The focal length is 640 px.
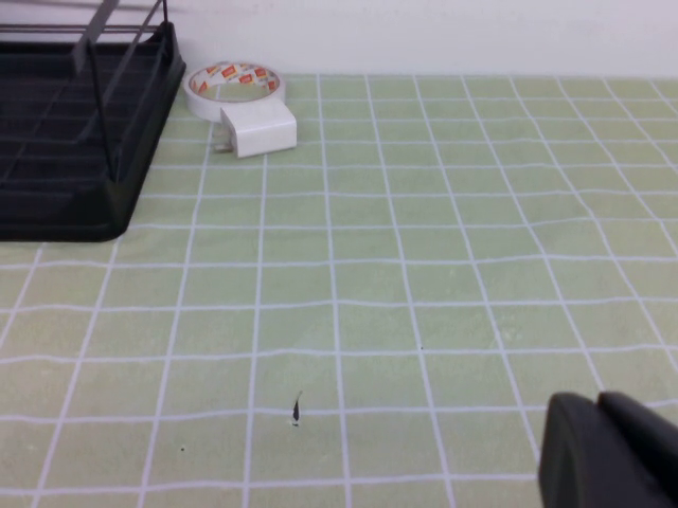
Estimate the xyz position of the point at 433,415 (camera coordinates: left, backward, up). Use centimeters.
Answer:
(-5.1, -34.2, -7.8)

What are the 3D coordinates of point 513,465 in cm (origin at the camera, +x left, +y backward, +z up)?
(-8.8, -32.2, -9.8)

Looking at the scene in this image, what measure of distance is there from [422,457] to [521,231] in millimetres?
207

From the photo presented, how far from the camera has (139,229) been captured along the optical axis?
17.71 inches

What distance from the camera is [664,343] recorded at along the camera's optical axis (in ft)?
1.268

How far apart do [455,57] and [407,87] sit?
2.50 inches

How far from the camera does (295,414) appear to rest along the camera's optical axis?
339mm

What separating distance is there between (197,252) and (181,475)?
6.57 inches

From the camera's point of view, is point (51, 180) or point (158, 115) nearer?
point (51, 180)

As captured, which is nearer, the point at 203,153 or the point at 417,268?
the point at 417,268

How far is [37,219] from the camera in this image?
1.400 feet

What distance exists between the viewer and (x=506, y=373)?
36.5 cm

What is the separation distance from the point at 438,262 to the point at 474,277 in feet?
0.086

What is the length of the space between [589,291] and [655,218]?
0.109m

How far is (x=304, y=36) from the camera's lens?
632mm

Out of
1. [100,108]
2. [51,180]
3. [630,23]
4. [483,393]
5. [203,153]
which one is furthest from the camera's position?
[630,23]

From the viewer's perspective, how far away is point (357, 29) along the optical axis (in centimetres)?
63.0

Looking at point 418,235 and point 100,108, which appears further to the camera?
point 418,235

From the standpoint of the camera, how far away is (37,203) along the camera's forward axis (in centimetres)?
42.2

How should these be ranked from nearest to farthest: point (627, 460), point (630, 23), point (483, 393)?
point (627, 460) → point (483, 393) → point (630, 23)

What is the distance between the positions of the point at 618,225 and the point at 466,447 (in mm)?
235

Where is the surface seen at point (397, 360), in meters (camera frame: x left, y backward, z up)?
(-0.035, -0.369, -0.053)

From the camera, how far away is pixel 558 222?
0.473 meters
